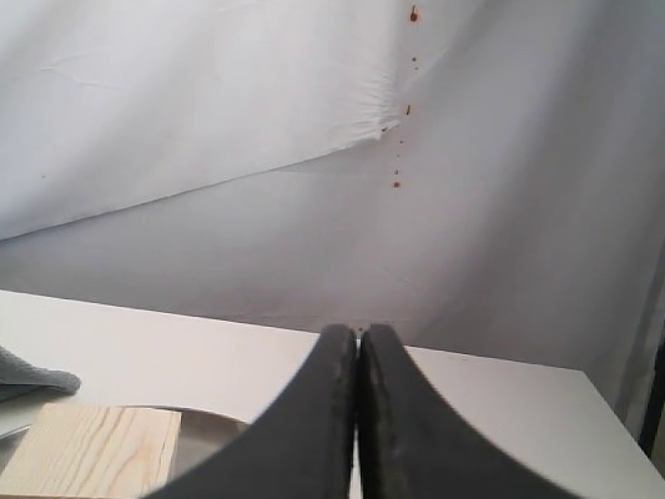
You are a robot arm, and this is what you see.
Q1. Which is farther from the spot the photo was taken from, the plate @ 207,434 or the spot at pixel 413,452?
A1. the plate @ 207,434

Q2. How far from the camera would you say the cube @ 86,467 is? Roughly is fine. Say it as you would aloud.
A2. thirty-three centimetres

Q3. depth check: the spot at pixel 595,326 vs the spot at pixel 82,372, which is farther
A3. the spot at pixel 595,326

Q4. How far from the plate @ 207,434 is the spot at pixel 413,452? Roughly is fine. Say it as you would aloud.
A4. forty-six centimetres

